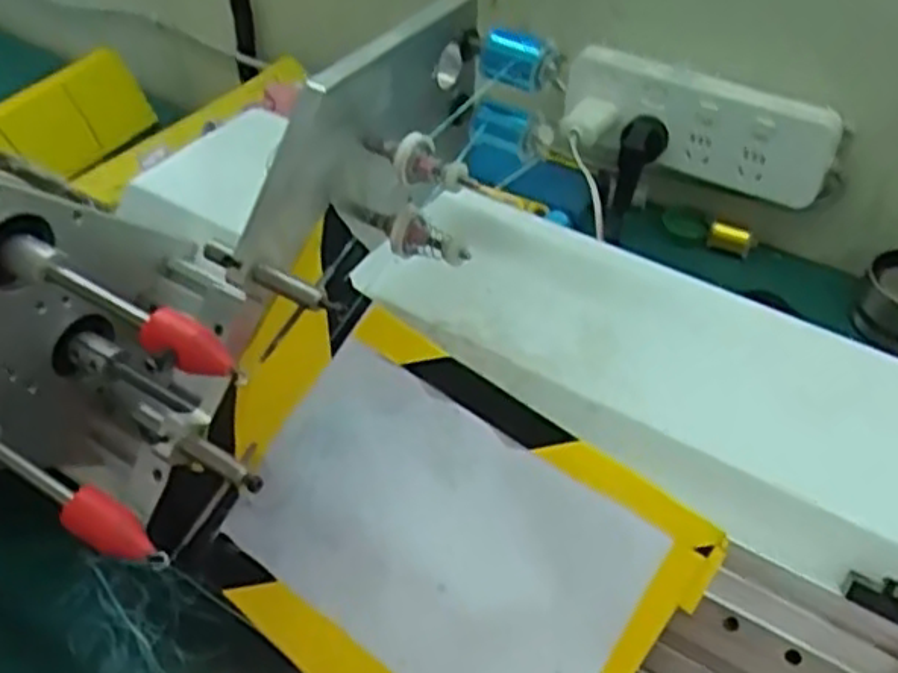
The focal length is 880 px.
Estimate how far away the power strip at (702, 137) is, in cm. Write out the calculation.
Edge pixels: (567, 92), (832, 164)
Actual size ≈ 21.2 cm
Size in the image = sqrt((832 - 567)^2 + (164 - 92)^2) = 275 px
Depth = focal length * actual size / size in the image = 880 * 21.2 / 275 = 67.8 cm
